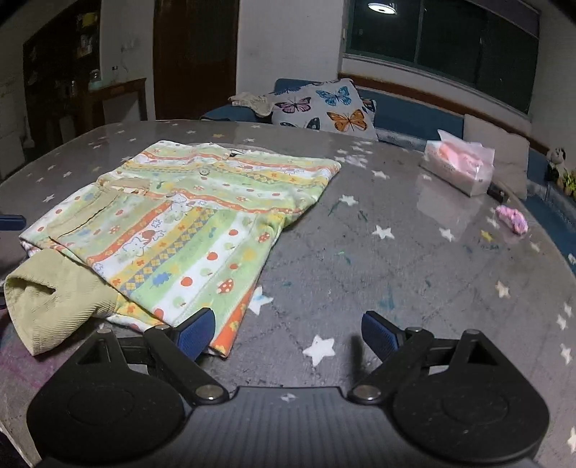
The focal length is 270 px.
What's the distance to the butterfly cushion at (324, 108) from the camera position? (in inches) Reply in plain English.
The butterfly cushion at (324, 108) has a depth from the camera of 55.6 inches.

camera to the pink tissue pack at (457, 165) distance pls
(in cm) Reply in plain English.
Along the camera's viewing axis, the pink tissue pack at (457, 165) is 37.6 centimetres out.

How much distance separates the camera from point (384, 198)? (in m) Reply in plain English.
The depth of point (384, 198) is 0.328 metres.

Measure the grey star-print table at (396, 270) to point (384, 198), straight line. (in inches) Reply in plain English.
The grey star-print table at (396, 270) and point (384, 198) sit about 5.5 inches from each other.

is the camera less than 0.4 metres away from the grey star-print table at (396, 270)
yes

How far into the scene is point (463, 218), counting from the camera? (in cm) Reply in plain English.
The range from the camera to point (463, 218) is 31.0 centimetres.

